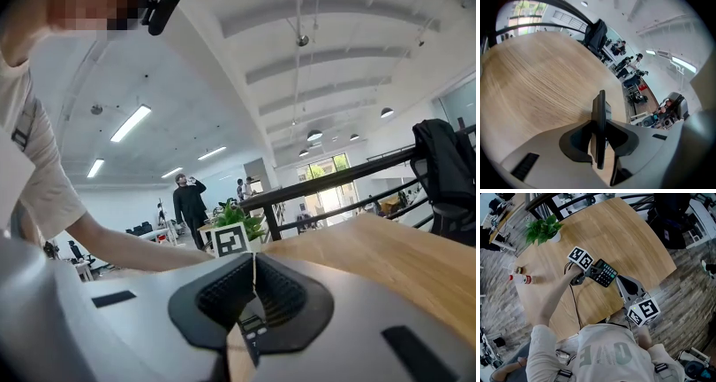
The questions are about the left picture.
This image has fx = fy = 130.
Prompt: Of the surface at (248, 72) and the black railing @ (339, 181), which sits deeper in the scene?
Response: The surface at (248, 72), by depth.

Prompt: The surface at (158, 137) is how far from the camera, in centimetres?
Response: Its depth is about 418.9cm.

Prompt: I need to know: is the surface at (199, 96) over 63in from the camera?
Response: yes

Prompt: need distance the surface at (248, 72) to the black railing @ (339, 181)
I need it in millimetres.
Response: About 3391mm.

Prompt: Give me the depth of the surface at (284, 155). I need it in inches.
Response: The camera is 263.5in from the surface at (284, 155).

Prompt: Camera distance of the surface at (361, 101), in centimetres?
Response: Maybe 380.8cm.

